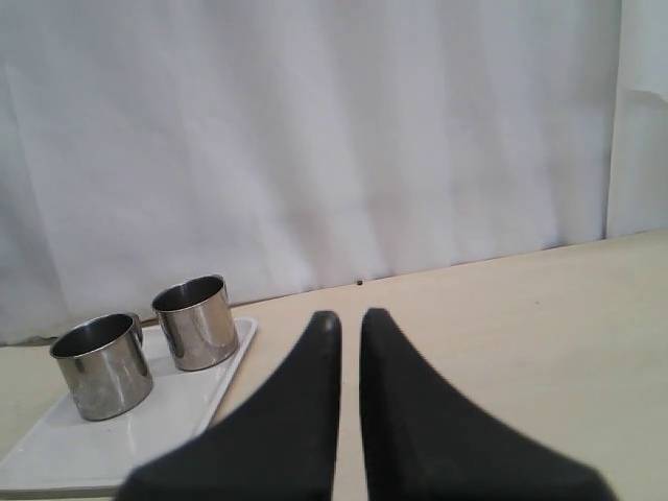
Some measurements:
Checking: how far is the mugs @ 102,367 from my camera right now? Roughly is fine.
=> 53 cm
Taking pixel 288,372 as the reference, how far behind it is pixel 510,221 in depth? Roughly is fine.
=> 64 cm
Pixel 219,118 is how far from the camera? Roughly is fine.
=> 65 cm
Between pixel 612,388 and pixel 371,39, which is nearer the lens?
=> pixel 612,388
